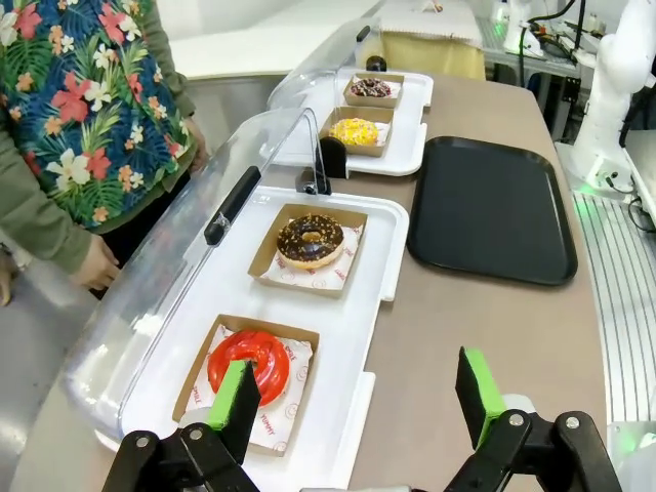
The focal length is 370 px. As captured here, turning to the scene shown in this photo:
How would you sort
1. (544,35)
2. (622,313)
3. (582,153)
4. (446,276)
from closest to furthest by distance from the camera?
(446,276)
(622,313)
(582,153)
(544,35)

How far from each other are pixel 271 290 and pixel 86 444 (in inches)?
12.86

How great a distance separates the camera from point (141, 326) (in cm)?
26.2

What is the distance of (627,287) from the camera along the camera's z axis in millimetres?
591

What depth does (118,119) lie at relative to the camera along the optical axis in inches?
21.72

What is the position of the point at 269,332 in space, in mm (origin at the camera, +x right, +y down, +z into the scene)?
(-69, 95, 426)

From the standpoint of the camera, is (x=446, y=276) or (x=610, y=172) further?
(x=610, y=172)

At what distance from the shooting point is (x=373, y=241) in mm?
533

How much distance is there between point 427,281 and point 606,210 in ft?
2.046

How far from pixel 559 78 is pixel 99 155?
6.520 feet

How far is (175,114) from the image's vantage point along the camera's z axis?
690mm

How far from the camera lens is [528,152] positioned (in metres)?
0.659

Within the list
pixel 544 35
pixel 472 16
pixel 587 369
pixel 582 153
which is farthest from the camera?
pixel 472 16

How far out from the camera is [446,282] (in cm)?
48.0

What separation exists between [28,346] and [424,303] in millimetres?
1987

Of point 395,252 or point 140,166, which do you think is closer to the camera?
point 395,252

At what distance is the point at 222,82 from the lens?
116.4 cm

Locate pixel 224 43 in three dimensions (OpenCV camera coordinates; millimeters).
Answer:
(-440, -891, 1379)

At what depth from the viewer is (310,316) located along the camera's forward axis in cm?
46.0

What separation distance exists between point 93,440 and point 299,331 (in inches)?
11.90

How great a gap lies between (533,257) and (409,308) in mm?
212

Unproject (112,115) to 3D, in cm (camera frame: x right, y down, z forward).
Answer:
(-37.3, -23.6, 53.8)

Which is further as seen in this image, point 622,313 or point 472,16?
point 472,16
